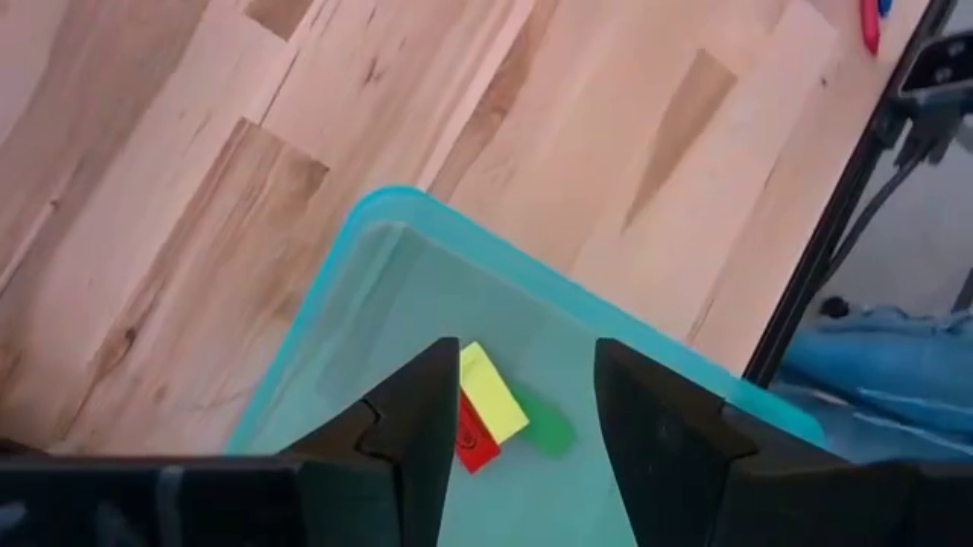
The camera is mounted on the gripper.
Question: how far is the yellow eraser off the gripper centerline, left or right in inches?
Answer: Left by 0.6 in

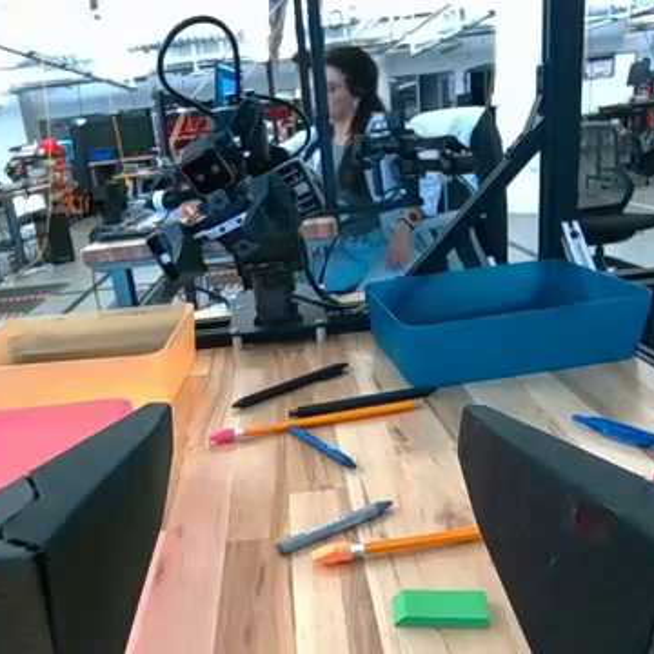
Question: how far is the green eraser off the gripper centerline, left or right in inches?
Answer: Right by 3.0 in

